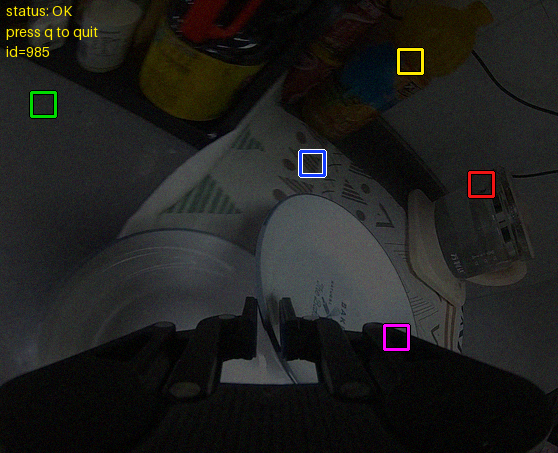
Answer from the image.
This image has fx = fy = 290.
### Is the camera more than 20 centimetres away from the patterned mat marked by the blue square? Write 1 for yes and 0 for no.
1

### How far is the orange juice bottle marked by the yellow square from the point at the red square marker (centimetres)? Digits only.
22.9

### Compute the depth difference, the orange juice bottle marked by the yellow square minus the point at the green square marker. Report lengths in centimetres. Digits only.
7.0

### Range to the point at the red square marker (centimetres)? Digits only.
35.7

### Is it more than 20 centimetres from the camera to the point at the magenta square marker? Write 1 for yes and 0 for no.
0

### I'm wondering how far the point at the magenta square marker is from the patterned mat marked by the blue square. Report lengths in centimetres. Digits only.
28.2

